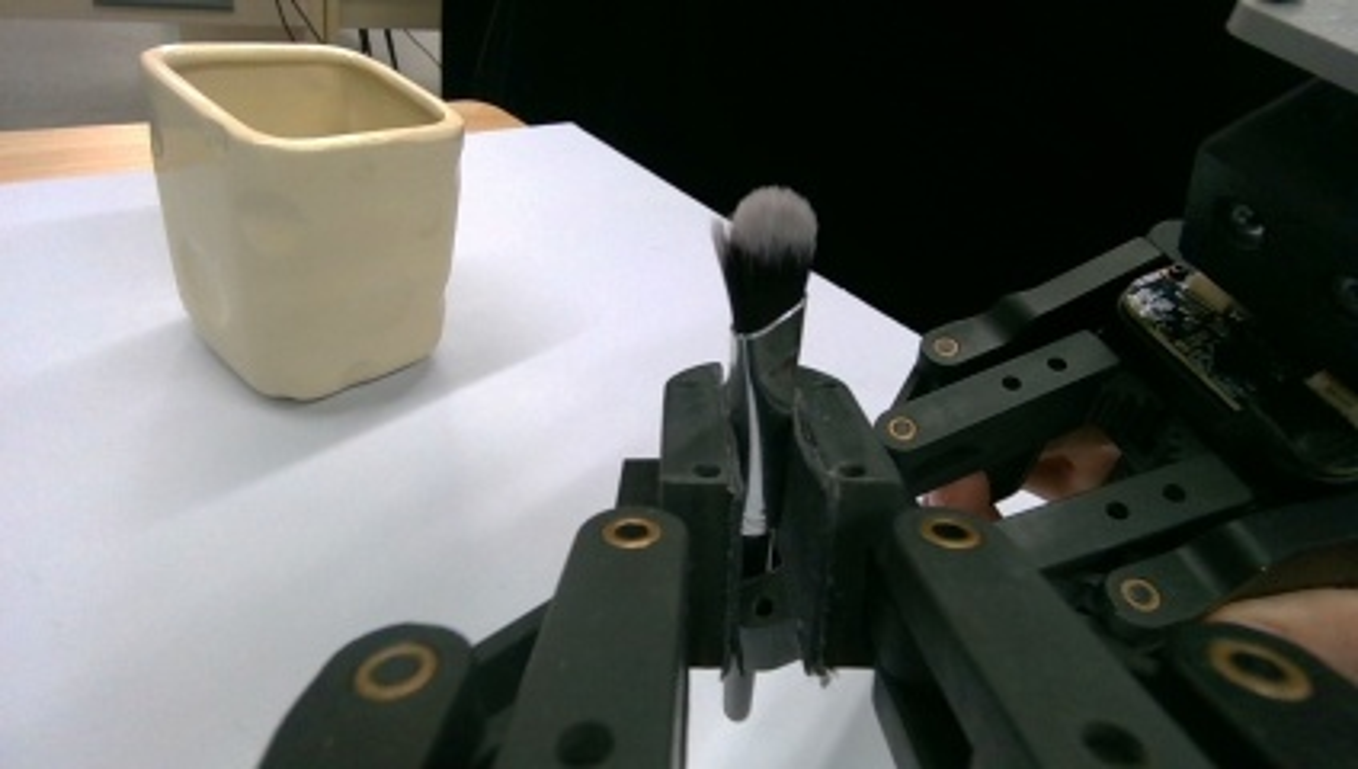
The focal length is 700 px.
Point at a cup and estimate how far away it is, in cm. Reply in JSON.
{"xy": [302, 206], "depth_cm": 21.0}
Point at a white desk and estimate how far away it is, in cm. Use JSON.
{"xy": [193, 530], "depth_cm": 21.5}
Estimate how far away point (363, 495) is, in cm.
24.2
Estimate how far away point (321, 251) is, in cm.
22.3
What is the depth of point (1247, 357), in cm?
12.5
